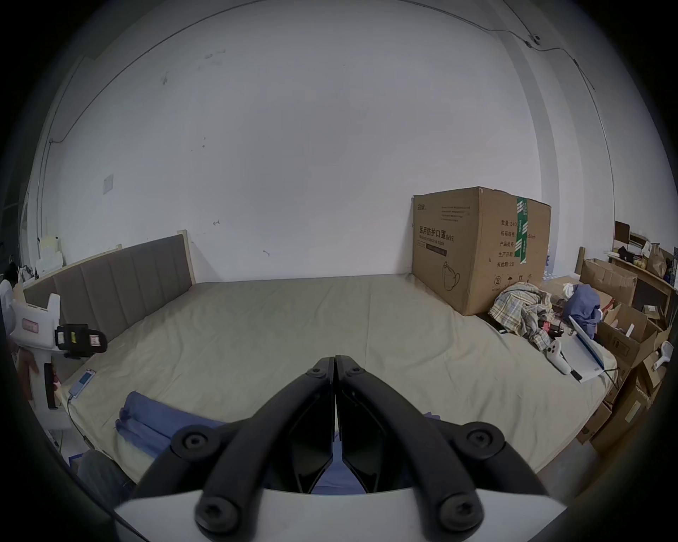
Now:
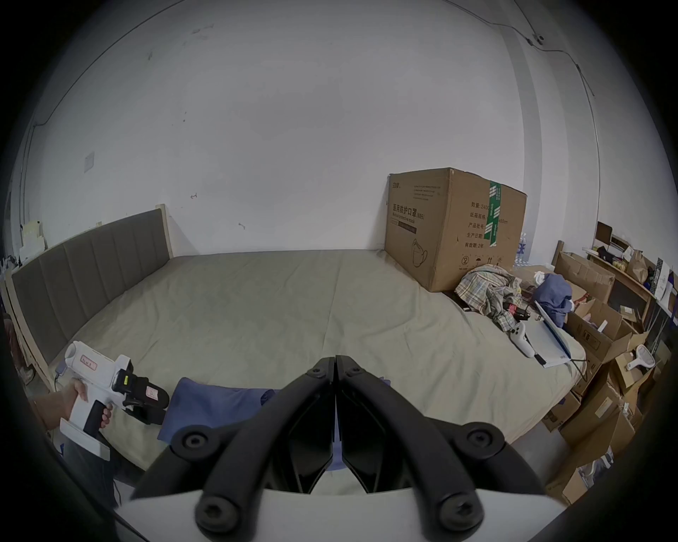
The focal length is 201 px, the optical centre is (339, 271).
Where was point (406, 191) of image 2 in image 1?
[433, 213]
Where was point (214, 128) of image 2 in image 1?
[234, 153]
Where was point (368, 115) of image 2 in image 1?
[388, 137]
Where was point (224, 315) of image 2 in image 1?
[253, 347]
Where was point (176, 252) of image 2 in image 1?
[199, 278]
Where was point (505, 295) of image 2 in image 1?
[539, 313]
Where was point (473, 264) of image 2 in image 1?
[505, 283]
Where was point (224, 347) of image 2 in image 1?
[255, 383]
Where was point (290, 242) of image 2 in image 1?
[316, 269]
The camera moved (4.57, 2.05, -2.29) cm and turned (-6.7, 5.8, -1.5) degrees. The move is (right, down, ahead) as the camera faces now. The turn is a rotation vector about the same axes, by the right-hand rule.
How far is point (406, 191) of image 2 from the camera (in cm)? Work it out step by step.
In image 1: (433, 213)
Lens distortion: too large to triangulate
Estimated depth ≈ 95.2 cm
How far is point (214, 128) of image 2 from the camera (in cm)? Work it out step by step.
In image 1: (234, 153)
Lens distortion: too large to triangulate
Estimated depth ≈ 87.8 cm
